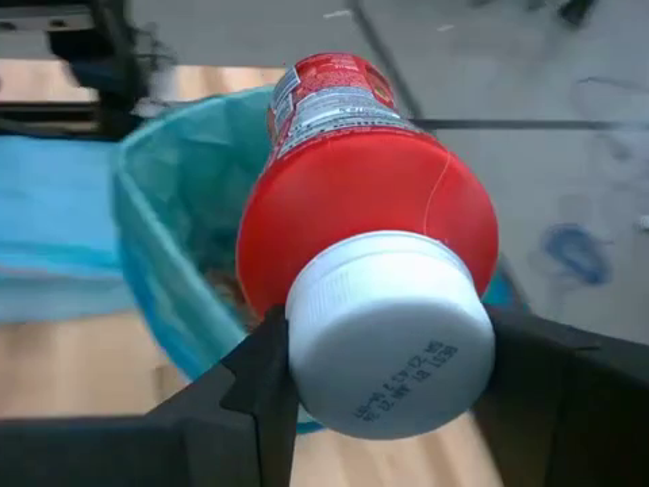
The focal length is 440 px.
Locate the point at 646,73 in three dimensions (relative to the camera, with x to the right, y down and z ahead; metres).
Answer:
(2.449, -1.288, 3.255)

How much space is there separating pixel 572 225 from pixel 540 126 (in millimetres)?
715

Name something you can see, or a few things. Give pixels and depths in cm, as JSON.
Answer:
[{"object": "white cap", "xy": [391, 336], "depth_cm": 7.7}]

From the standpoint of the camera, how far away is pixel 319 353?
7.9 cm

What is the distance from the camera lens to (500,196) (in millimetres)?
2023

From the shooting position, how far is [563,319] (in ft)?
5.608

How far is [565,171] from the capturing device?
227.9cm

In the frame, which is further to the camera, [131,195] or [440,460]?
[440,460]

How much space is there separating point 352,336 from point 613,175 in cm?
283.7

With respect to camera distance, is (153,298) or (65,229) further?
(65,229)

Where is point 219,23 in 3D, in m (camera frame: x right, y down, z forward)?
(-0.522, -1.097, 2.187)

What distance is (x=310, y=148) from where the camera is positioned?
0.095m

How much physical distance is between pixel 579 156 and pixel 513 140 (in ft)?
1.408

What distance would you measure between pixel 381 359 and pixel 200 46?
2257 mm

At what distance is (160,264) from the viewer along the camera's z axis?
0.756 feet

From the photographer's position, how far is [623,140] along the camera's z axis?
2641 millimetres

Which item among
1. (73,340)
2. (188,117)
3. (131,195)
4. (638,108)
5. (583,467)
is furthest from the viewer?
(638,108)

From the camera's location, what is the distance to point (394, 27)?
262.9 cm
